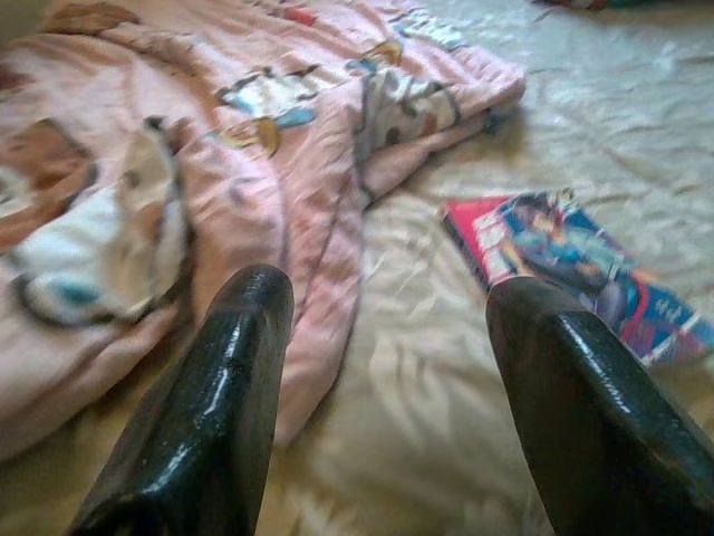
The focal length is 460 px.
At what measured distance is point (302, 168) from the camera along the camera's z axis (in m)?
0.382

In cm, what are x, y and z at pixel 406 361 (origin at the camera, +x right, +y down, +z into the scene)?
(3.7, 6.5, 31.4)

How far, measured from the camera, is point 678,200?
475 millimetres

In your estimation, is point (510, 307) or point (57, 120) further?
point (57, 120)

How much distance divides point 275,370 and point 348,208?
30.3 cm

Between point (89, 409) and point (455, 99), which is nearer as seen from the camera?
point (89, 409)

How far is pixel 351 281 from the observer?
345mm

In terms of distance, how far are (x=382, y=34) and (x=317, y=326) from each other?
634 mm

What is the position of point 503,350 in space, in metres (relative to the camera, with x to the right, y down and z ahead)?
(0.032, 0.017, 0.095)

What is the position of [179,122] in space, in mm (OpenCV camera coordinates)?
(-132, -110, 336)

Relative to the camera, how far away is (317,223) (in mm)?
345

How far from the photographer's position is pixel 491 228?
0.411 metres

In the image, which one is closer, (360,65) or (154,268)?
(154,268)

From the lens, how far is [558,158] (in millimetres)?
529

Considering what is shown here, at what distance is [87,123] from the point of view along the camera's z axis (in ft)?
1.552

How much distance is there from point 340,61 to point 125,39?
31.8 centimetres

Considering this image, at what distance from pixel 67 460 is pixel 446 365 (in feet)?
0.795

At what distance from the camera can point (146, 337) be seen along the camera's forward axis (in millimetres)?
282

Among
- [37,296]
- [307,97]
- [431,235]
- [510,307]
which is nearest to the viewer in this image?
[510,307]

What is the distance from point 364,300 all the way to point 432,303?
54mm

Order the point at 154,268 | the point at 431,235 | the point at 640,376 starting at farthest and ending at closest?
the point at 431,235, the point at 154,268, the point at 640,376

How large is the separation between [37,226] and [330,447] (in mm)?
302

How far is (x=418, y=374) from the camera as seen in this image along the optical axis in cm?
30.8
